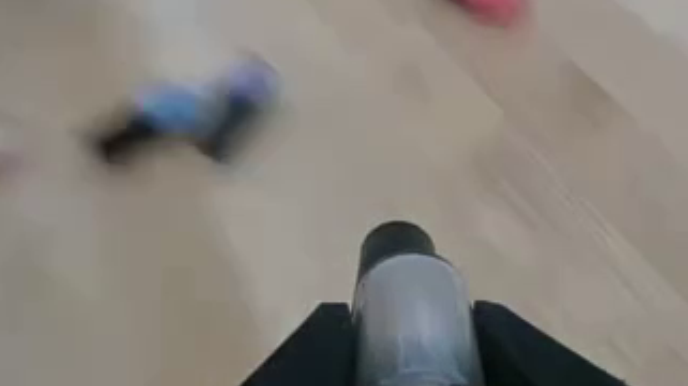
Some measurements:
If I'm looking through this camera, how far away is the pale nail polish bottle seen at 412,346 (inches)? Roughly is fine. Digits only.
3

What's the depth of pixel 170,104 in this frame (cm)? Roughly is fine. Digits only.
34

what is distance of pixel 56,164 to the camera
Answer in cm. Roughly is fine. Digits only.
34

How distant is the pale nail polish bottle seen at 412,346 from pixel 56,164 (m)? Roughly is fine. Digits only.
0.29

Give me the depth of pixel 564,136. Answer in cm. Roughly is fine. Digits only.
31

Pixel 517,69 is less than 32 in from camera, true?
yep

